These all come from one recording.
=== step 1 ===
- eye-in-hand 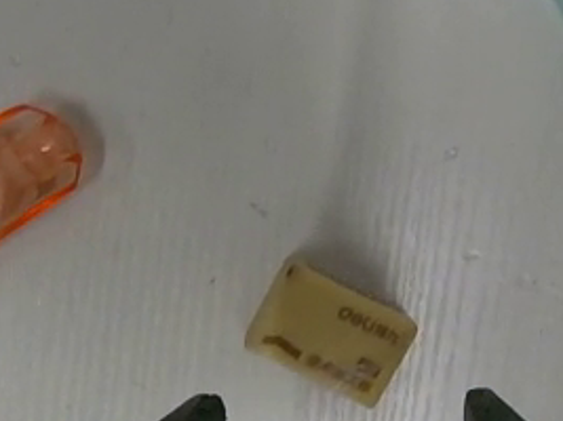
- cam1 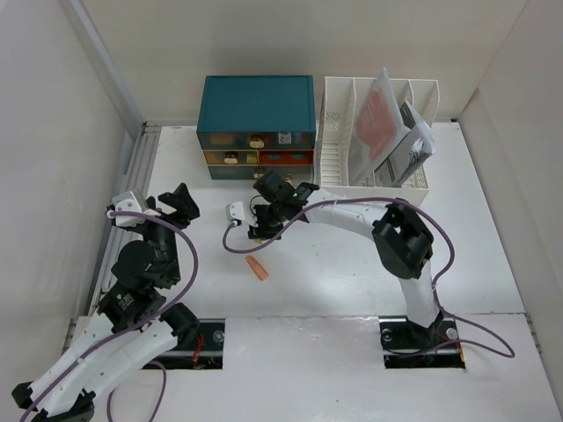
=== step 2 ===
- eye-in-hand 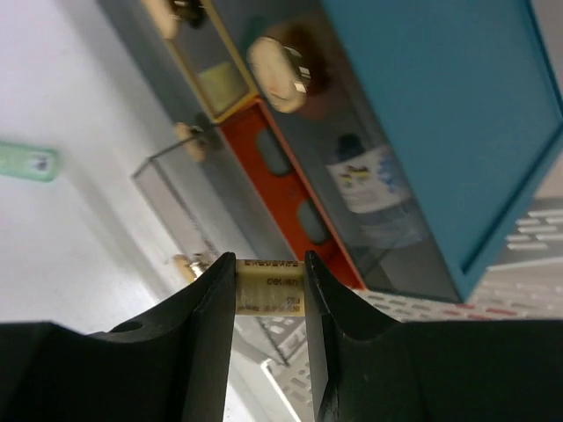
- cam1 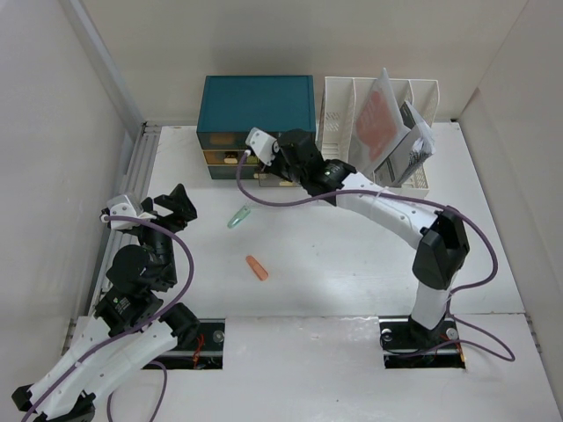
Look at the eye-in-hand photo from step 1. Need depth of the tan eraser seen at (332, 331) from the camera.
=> approximately 18.1 cm
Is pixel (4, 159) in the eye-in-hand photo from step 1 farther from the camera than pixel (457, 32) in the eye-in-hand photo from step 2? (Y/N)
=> N
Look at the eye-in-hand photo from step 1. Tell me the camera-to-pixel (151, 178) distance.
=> approximately 18.6 cm
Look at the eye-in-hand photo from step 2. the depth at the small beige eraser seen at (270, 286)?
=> approximately 12.5 cm
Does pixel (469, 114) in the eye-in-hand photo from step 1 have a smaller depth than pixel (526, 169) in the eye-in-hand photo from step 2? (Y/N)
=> Y
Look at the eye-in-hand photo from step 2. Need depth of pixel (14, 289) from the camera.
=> approximately 27.2 cm
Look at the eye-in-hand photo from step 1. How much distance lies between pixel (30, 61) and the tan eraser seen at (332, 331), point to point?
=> approximately 8.4 cm
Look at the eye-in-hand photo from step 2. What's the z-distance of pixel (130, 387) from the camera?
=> approximately 4.7 cm
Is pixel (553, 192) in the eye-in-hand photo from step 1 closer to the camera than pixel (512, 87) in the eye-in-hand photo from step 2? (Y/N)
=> Y
